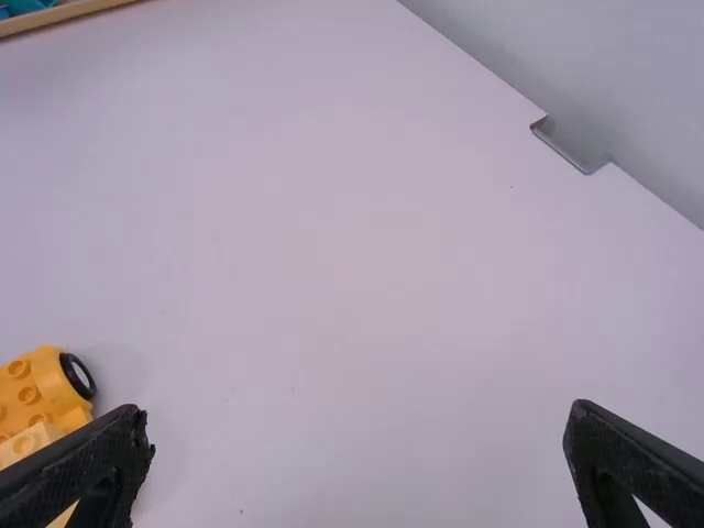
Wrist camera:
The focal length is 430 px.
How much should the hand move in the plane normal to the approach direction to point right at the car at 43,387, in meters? left: 0.148 / down: 0.066
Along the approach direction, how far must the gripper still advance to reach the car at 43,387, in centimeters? 8.7
